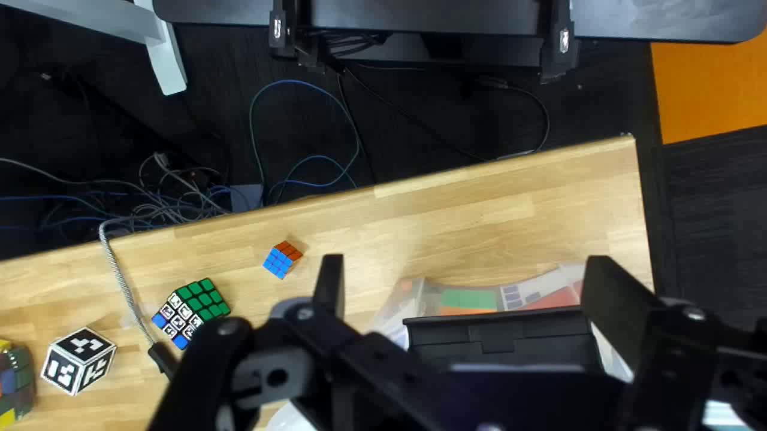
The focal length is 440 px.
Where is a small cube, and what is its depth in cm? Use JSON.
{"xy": [281, 260], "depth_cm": 51.1}
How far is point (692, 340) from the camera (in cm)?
9.9
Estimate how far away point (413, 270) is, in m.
0.513
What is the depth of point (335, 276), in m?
0.137
